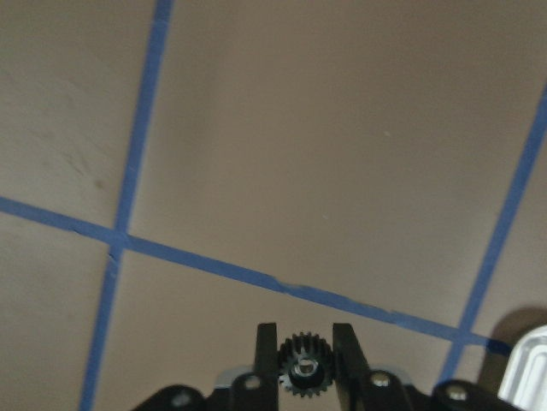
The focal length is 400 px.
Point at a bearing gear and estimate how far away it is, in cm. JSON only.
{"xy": [306, 366], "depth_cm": 13.6}
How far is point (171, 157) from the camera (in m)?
0.25
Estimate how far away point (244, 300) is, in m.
0.27
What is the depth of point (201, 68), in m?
0.24
